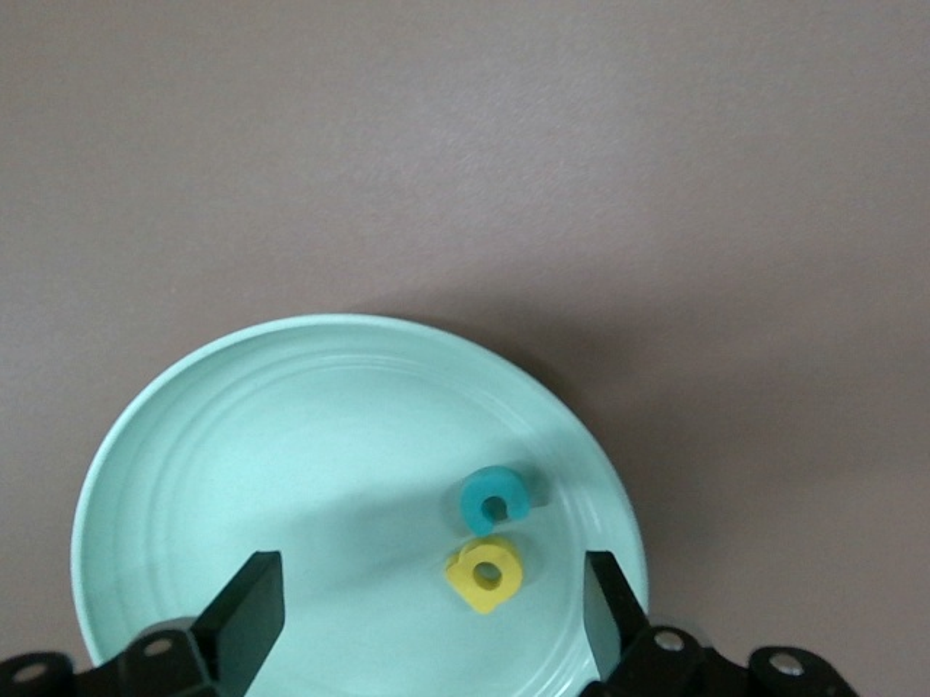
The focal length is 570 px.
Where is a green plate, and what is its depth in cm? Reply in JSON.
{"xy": [220, 450], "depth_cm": 20.4}
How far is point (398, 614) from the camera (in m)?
0.214
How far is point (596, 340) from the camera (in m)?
0.198
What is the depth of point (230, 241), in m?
0.198
